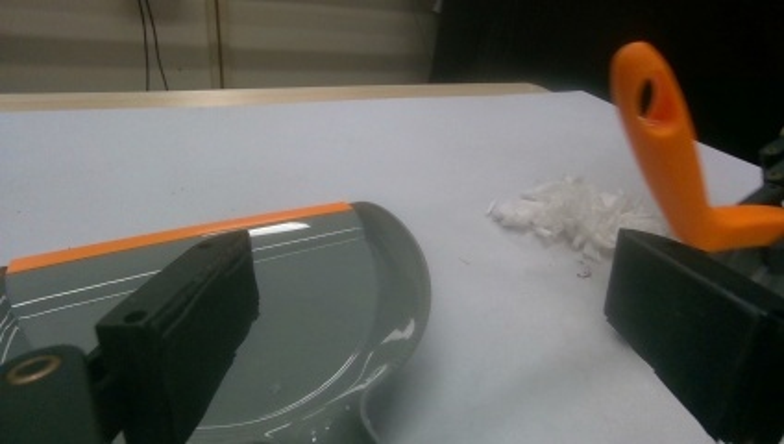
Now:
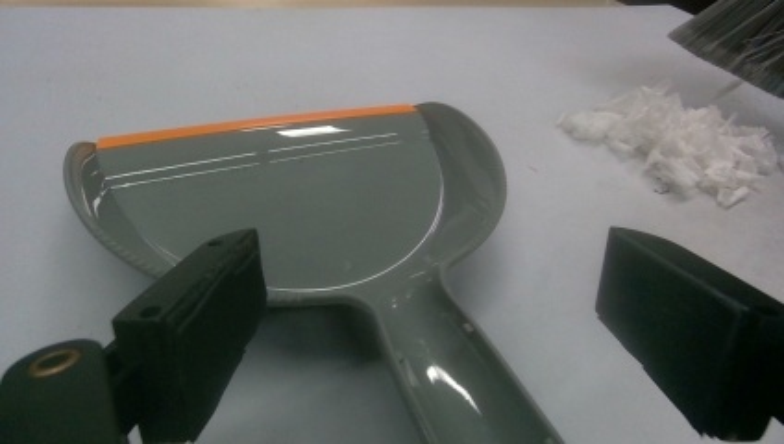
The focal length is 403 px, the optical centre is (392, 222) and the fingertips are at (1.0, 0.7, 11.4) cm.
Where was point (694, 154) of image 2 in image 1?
[610, 237]
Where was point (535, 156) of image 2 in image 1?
[466, 248]
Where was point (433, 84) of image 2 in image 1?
[368, 178]
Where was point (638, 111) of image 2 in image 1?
[559, 199]
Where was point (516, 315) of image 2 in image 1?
[447, 426]
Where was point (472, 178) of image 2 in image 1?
[408, 274]
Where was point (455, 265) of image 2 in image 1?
[379, 387]
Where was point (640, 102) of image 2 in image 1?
[562, 190]
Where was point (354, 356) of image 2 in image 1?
out of view
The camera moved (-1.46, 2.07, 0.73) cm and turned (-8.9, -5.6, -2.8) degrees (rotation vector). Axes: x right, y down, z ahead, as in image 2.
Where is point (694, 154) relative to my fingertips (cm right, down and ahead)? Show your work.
Same point in image 1: (610, 237)
Lens distortion: small
Corrected for the turn = (610, 237) rotated by (8.9, 5.6, 2.8) degrees = (666, 186)
Disparity in y = 186 - 154 = 32 px
Pixels from centre = 186 - 222 = -36 px
Depth = (focal length * move down - pixels from centre * move ahead) / disparity = (403 * 2.07 - (-36) * 0.73) / 32 = (834.21 - (-26.28)) / 32 = 860.49 / 32 = 26.9 cm
Right of the camera ≈ 20.4 cm
Down from the camera ≈ -4.6 cm
From the fingertips = (right, down, depth) - fingertips = (20.4, -4.6, 26.9) - (1.0, 0.7, 11.4) = (19.4, -5.3, 15.5) cm
Would the fingertips close on that exact spot? no
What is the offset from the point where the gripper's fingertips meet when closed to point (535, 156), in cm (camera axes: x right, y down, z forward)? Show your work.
Same point in image 1: (466, 248)
Lens distortion: small
Corrected for the turn = (466, 248) rotated by (8.9, 5.6, 2.8) degrees = (508, 190)
Disparity in y = 190 - 156 = 34 px
Pixels from centre = 190 - 222 = -32 px
Depth = (focal length * move down - pixels from centre * move ahead) / disparity = (403 * 2.07 - (-32) * 0.73) / 34 = (834.21 - (-23.36)) / 34 = 857.57 / 34 = 25.2 cm
Right of the camera = (x - centre x) * depth / focal length = (535 - 392) * 25.2 / 403 = 8.9 cm
Down from the camera = (y - centre y) * depth / focal length = (156 - 222) * 25.2 / 403 = -4.1 cm
From the fingertips = (right, down, depth) - fingertips = (8.9, -4.1, 25.2) - (1.0, 0.7, 11.4) = (7.9, -4.8, 13.8) cm
Would the fingertips close on that exact spot? no
